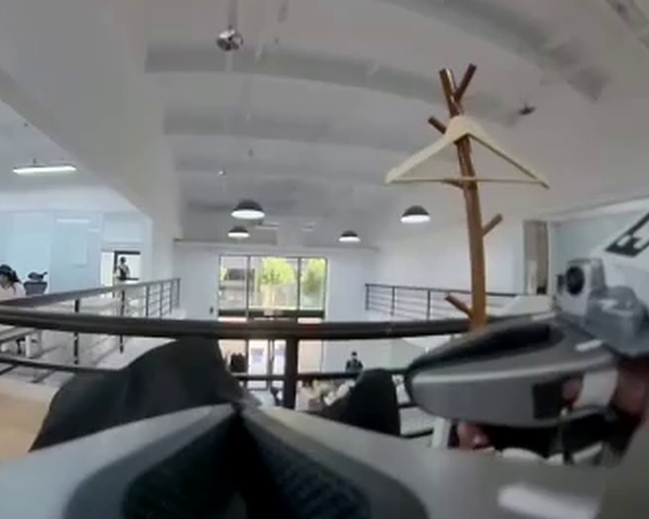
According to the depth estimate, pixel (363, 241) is 26.3 feet from the camera.
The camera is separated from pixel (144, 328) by 3.4 feet.
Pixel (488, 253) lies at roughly 20.0 feet from the camera.
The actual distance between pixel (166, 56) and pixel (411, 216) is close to 15.3 feet.
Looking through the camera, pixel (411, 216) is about 18.3 feet away.
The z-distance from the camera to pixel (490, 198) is 19.8 feet.
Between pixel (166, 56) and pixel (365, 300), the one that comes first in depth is pixel (166, 56).
